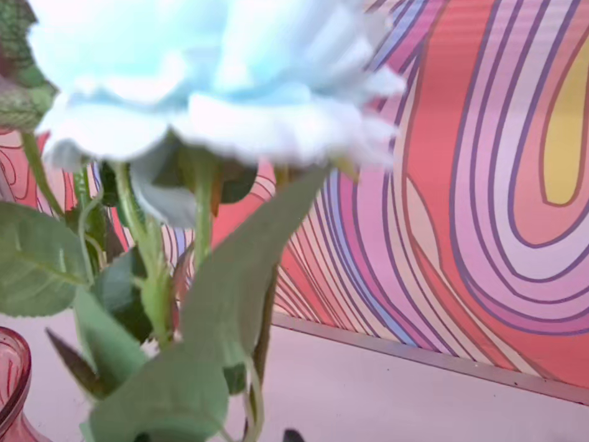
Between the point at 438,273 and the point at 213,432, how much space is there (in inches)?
17.03

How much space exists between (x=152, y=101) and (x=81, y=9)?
0.018 meters

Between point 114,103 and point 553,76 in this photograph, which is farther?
point 553,76

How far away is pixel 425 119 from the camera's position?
1.384 ft

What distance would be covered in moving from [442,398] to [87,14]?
0.486 meters

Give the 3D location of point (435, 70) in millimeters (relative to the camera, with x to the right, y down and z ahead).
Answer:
(118, -124, 399)

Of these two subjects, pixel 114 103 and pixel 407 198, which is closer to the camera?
pixel 114 103

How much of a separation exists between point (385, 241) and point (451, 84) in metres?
0.165

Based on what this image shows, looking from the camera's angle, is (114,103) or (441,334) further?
(441,334)

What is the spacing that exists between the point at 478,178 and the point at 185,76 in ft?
1.365

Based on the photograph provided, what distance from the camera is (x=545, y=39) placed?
0.370 m

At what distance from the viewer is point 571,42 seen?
367 millimetres

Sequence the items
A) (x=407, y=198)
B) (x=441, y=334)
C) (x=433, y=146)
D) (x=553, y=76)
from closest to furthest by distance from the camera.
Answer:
1. (x=553, y=76)
2. (x=433, y=146)
3. (x=407, y=198)
4. (x=441, y=334)

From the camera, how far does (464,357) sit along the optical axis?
1.737ft

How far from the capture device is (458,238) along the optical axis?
18.40 inches

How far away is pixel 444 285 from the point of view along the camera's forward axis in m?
0.497

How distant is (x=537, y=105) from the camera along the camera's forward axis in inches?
15.49

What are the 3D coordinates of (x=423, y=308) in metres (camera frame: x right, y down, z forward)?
(0.139, 0.093, 0.518)

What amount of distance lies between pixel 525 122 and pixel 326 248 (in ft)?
0.732

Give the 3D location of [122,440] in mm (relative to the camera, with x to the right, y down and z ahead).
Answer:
(-38, 45, 86)

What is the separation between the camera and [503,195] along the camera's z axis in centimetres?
43.5

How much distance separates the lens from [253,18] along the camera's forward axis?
0.062m

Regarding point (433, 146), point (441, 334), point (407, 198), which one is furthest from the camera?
point (441, 334)
